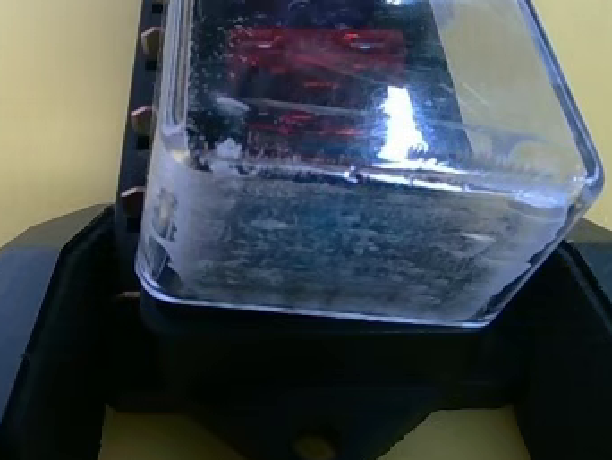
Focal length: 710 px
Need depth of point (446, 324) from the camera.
It's about 7.8 cm away.

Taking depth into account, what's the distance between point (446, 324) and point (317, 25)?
It's about 3.5 cm.

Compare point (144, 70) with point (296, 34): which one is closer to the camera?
It looks like point (296, 34) is nearer.

